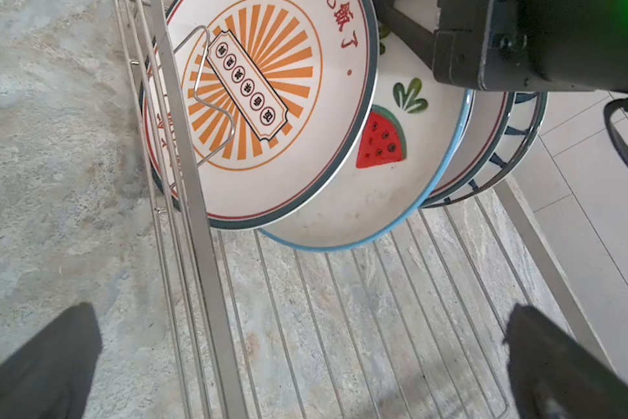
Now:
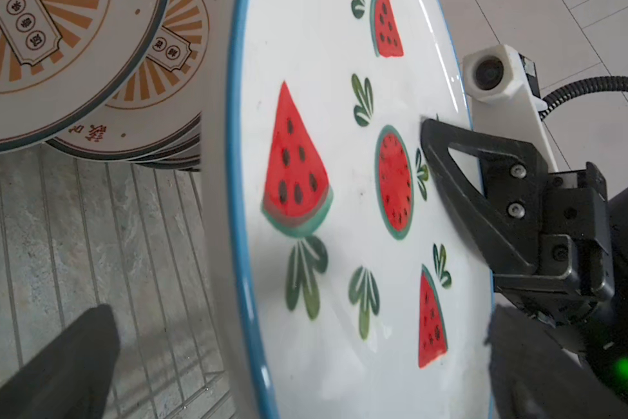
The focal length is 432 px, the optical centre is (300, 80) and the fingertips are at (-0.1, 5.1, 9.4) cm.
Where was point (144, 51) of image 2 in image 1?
[365, 111]
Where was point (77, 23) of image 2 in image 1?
[298, 93]
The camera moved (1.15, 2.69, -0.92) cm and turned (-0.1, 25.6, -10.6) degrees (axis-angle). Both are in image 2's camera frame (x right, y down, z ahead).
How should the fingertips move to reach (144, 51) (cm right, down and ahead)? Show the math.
Match in image 1: (365, 111)
Lens distortion: small
Without the rotation = (365, 111) rotated by (0.1, -25.6, 10.6) degrees = (162, 105)
Shift in y = 105 - 51 = 54 px
Pixels from centre = 105 - 80 = 25 px
Depth = (focal length · move down - pixels from centre · move ahead) / shift = (432 · 2.69 - 25 · (-0.92)) / 54 = (1162.08 - (-23)) / 54 = 1185.08 / 54 = 21.9 cm
Right of the camera = (x - centre x) · depth / focal length = (144 - 300) · 21.9 / 432 = -7.9 cm
Down from the camera = (y - centre y) · depth / focal length = (51 - 80) · 21.9 / 432 = -1.5 cm
Offset = (right, down, depth) - fingertips = (-7.9, -1.5, 21.9) - (-0.1, 5.1, 9.4) = (-7.8, -6.6, 12.5) cm
If I closed now, would that point be between the fingertips? no
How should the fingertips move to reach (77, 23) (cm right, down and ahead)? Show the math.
Match in image 1: (298, 93)
Lens distortion: small, but non-square pixels can throw off triangulation
Depth by eye ≈ 24.0 cm
Right of the camera ≈ -12.3 cm
Down from the camera ≈ -3.0 cm
Offset = (right, down, depth) - fingertips = (-12.3, -3.0, 24.0) - (-0.1, 5.1, 9.4) = (-12.2, -8.1, 14.6) cm
If I closed now, would that point be between the fingertips? no
